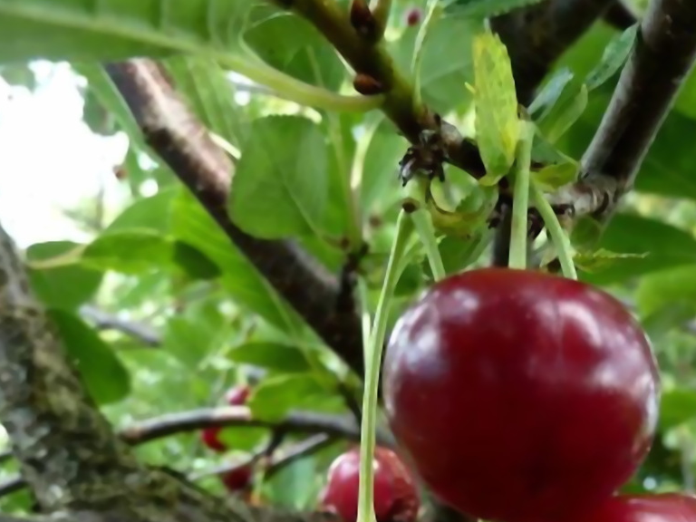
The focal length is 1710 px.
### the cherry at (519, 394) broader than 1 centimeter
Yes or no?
yes

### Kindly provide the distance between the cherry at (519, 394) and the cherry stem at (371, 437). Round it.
Best guess: 3 centimeters.

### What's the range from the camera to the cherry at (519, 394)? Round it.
It's roughly 13 centimeters from the lens.

